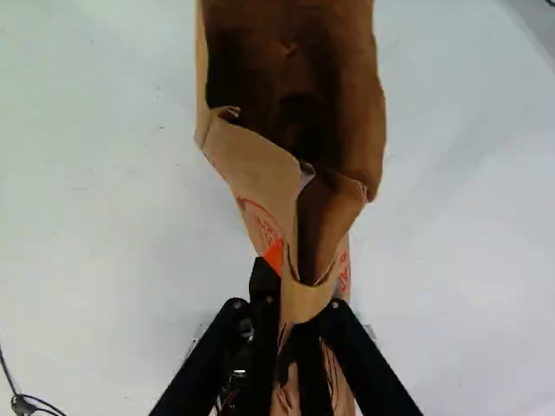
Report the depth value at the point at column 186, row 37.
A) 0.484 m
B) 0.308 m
A)
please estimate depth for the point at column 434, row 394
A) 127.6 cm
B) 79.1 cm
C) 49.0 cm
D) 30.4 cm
B)
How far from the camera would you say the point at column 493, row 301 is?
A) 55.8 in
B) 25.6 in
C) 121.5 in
B)
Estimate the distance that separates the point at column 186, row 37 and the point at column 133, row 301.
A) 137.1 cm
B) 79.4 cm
B)
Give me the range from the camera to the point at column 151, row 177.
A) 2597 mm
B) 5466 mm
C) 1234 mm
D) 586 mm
D)
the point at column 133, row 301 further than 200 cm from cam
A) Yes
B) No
B)
